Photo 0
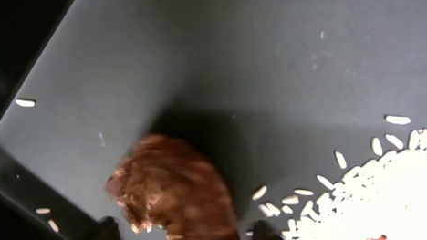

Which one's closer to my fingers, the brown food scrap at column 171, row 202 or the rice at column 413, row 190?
brown food scrap

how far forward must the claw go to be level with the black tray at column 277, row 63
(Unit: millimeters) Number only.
22

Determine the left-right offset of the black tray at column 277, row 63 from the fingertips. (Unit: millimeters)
right 29

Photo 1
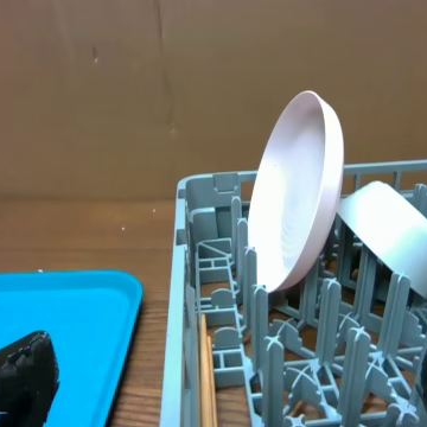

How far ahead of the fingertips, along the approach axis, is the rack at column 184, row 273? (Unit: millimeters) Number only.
158

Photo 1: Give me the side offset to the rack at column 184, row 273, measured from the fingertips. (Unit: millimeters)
left 38

